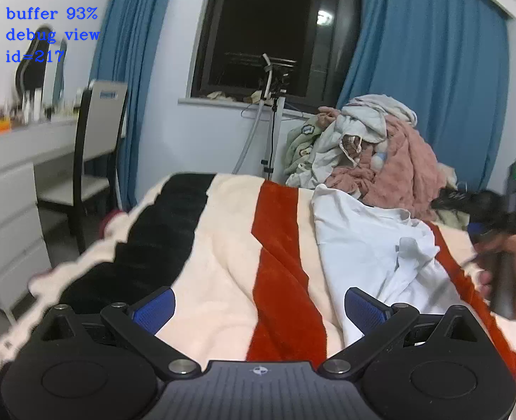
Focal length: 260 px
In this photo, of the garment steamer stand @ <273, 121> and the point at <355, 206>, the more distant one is the garment steamer stand @ <273, 121>.
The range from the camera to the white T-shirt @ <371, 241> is 0.42 m.
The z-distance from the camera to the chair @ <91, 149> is 0.97 m.
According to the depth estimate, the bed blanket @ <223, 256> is 0.35 m from the camera.
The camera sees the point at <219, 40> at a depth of 1.50 m.
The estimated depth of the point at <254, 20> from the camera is 1.45 m.
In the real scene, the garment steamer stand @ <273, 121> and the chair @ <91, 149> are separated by 0.90 m, point to point.
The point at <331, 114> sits 1.25 m from the camera.
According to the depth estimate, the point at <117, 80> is 1.41 m from the camera.
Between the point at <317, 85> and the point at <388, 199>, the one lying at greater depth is the point at <317, 85>.
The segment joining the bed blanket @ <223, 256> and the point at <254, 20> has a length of 1.74 m.
